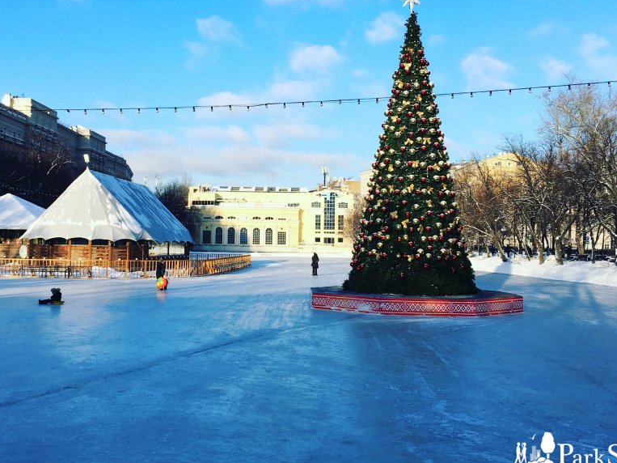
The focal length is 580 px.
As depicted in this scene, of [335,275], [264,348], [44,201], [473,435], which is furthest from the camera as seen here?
[44,201]

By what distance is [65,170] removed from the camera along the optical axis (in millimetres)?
65180

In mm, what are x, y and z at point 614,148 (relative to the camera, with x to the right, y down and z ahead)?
(17736, -4834, 33936)

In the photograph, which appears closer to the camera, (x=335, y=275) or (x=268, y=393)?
(x=268, y=393)

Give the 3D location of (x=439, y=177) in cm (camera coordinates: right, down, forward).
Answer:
(417, -172, 1847)

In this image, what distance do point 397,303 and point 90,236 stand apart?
68.9 ft

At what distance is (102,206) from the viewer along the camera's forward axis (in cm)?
3352

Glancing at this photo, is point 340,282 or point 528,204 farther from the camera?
point 528,204

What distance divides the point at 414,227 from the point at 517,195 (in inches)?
1178

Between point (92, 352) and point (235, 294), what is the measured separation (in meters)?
11.3

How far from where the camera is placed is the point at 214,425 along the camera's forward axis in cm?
630

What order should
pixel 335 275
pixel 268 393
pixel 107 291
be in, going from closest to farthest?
1. pixel 268 393
2. pixel 107 291
3. pixel 335 275

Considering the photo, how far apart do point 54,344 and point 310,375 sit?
5.19 meters

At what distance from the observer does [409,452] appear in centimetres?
566

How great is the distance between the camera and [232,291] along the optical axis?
22.4 meters

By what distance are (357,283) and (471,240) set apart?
153 feet

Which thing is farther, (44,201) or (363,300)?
(44,201)

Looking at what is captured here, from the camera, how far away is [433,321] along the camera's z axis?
50.4ft

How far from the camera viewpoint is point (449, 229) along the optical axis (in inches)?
716

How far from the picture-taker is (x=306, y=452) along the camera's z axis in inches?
219

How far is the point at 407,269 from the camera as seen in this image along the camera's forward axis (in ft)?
59.0

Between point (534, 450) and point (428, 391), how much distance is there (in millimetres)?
2225

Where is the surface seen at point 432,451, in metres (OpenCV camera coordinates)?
(1.19, 2.12, 5.71)
